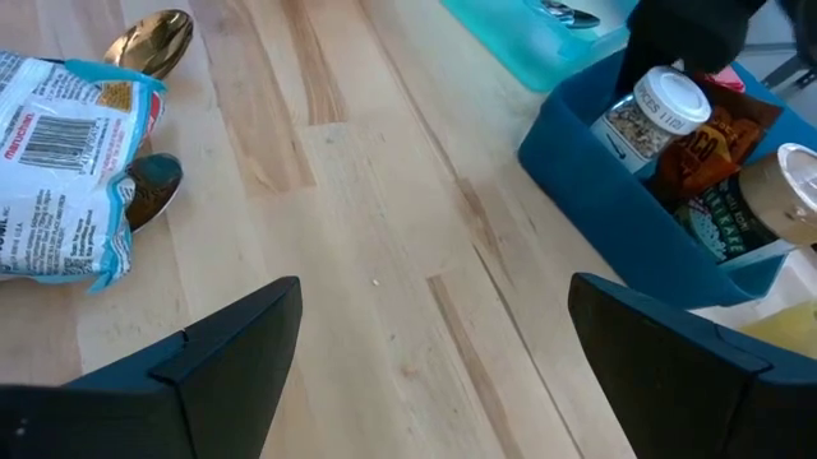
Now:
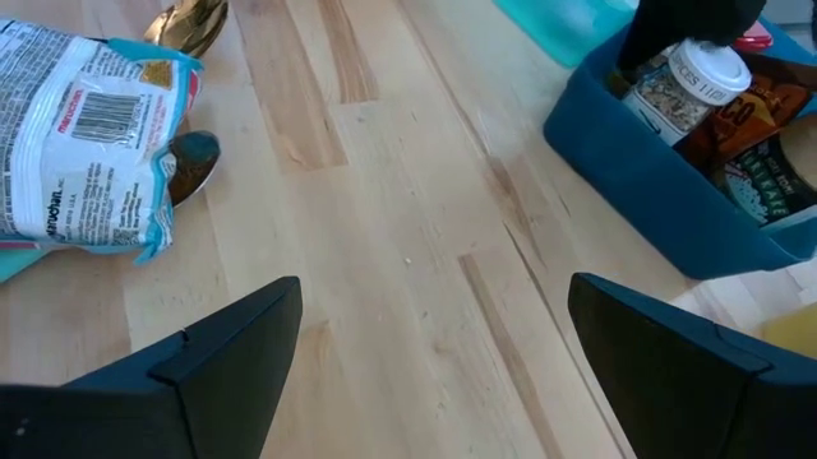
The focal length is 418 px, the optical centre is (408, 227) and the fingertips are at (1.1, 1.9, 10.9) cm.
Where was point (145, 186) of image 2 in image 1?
[100, 213]
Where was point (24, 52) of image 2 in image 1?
out of view
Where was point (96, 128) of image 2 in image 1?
[47, 153]
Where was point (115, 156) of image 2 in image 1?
[67, 182]
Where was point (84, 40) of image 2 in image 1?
[38, 61]
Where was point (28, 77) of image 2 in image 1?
out of view
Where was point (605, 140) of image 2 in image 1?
[574, 163]
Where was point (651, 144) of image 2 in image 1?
[616, 169]
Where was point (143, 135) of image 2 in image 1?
[98, 160]
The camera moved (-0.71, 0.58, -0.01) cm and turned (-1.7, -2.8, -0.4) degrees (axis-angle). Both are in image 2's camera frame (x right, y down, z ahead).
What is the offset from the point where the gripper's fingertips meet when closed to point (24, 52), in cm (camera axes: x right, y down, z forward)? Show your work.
Match in image 1: out of view, so can't triangulate
Depth ≈ 18.6 cm
Right of the camera ≈ -17.3 cm
Down from the camera ≈ -7.9 cm
From the fingertips = (right, down, depth) - fingertips = (-17.3, -7.9, 18.6) - (1.1, 1.9, 10.9) = (-18.4, -9.8, 7.7) cm
If I closed now, would that point be between the fingertips? no
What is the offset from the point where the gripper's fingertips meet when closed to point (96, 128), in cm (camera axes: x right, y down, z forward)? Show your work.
Match in image 1: (47, 153)
Lens distortion: small
Corrected for the turn = (47, 153) rotated by (1.7, 2.8, 0.4) degrees = (80, 141)
Shift in x = 80 - 96 = -16 px
Pixels from centre = 80 - 408 = -328 px
Depth = (focal length · move right - pixels from centre · move ahead) / shift = (418 · (-0.71) - (-328) · (-0.01)) / (-16) = (-296.78 - 3.28) / (-16) = -300.06 / (-16) = 18.8 cm
Right of the camera ≈ -14.2 cm
Down from the camera ≈ -4.5 cm
From the fingertips = (right, down, depth) - fingertips = (-14.2, -4.5, 18.8) - (1.1, 1.9, 10.9) = (-15.3, -6.4, 7.9) cm
If I closed now, would that point be between the fingertips? no
